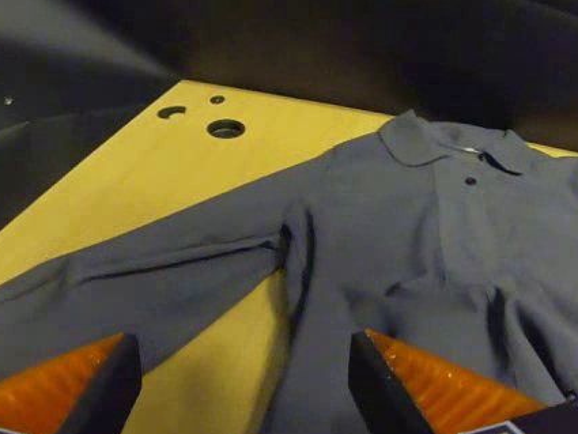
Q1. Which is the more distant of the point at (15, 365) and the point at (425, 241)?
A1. The point at (425, 241).

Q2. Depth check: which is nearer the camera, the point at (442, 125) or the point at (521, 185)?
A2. The point at (521, 185).

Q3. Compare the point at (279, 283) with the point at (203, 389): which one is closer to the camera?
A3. The point at (203, 389).

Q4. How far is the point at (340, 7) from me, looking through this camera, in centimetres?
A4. 49.1 cm.

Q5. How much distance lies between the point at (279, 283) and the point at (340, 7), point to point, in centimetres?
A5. 38.8 cm.

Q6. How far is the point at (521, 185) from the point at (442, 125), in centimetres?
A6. 16.1 cm.

